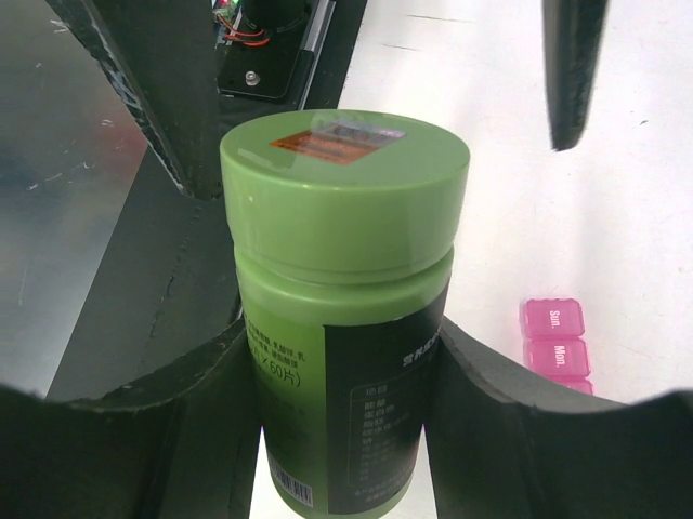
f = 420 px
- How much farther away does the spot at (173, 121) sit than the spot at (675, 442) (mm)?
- 71mm
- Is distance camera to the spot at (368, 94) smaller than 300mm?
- No
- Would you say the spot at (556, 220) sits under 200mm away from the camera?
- No
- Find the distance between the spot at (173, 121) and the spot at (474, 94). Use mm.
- 345mm
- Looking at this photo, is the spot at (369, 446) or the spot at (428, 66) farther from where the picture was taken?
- The spot at (428, 66)
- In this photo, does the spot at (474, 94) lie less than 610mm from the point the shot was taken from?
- Yes
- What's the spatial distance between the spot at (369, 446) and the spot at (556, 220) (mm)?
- 306mm
